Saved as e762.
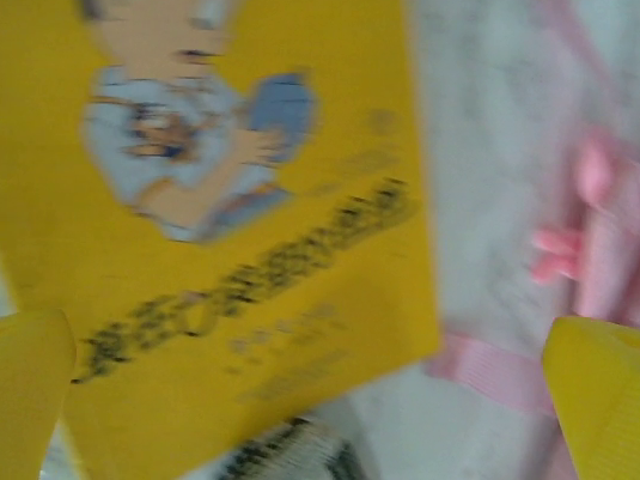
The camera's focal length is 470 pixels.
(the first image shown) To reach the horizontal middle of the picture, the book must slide right.
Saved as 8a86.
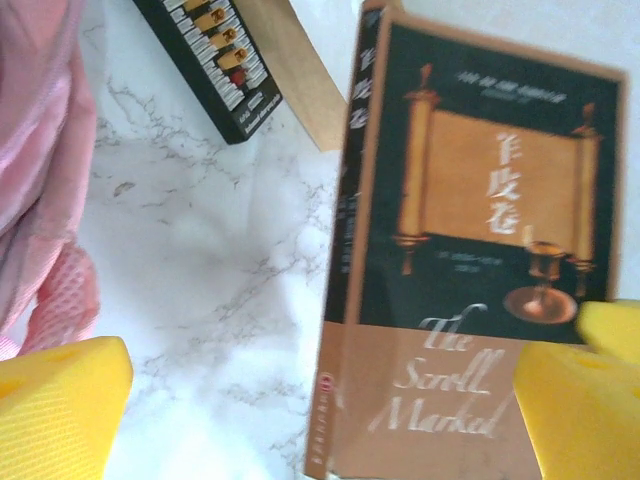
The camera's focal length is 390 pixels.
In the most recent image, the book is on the right.
